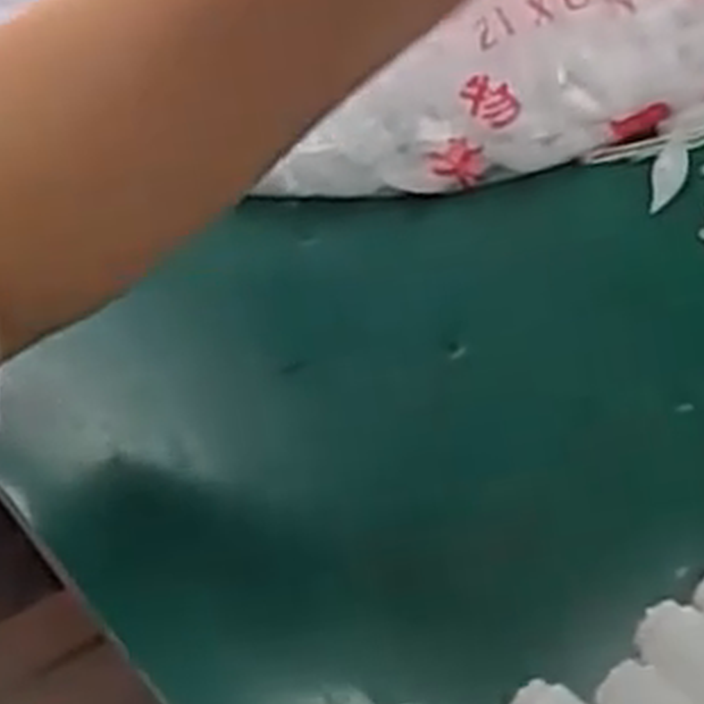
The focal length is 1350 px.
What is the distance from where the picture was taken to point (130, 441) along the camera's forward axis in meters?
0.434

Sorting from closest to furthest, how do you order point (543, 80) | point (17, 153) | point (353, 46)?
point (353, 46)
point (17, 153)
point (543, 80)

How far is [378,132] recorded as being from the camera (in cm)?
47.9

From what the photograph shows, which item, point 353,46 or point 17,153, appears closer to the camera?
point 353,46

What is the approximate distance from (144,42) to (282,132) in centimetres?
3.8

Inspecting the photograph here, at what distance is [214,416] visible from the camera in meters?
0.438

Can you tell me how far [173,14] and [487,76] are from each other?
202mm

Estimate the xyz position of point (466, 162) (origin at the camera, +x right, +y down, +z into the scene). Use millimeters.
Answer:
(40, -65, 479)

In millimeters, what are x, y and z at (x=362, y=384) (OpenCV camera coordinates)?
(3, 11, 441)

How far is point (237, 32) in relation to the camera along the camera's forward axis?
290mm

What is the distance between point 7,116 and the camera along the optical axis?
32.3cm

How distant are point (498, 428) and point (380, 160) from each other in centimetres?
11.5

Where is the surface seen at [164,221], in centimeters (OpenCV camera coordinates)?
(-4.6, -3.2, 33.5)

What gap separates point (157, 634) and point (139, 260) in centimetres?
11.0

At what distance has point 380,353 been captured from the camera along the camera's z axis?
44.8cm

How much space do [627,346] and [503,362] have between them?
0.130 ft

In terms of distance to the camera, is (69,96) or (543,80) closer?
(69,96)

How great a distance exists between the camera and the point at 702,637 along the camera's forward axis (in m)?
0.348

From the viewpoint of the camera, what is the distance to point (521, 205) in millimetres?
480

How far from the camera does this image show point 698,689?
34.0 centimetres

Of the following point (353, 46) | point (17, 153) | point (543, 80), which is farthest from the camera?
point (543, 80)

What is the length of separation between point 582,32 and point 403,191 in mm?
81
